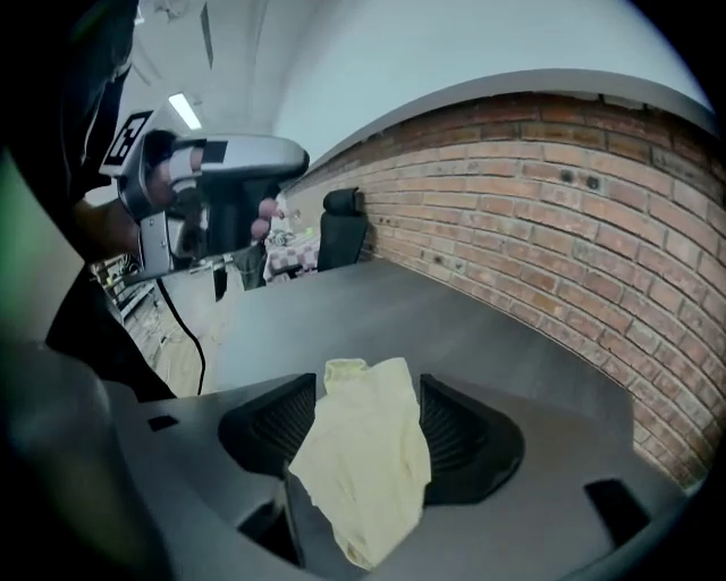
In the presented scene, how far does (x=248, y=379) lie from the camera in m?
0.299

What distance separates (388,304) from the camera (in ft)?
1.756

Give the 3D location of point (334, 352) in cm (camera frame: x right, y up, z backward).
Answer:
(-6.6, -13.8, -37.5)

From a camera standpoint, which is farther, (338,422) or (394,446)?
(338,422)

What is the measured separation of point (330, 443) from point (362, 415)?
2.57 inches

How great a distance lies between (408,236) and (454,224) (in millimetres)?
234

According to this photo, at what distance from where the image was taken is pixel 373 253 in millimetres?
1027

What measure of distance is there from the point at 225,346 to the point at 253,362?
12.0 centimetres

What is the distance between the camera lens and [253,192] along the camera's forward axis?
10.6cm

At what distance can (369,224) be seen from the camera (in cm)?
97.8

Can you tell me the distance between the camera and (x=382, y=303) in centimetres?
54.3

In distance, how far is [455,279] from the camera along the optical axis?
0.604m

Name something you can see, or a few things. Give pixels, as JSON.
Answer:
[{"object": "garment", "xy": [365, 455]}, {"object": "brick wall", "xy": [567, 228]}]

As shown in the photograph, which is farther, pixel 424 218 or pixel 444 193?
pixel 424 218

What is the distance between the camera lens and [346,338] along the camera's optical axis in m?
0.411

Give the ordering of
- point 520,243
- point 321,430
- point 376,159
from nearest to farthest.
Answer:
point 321,430 → point 520,243 → point 376,159

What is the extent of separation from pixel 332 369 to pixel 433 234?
1.956 ft

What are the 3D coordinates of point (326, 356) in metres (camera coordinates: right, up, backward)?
(-0.082, -0.145, -0.362)
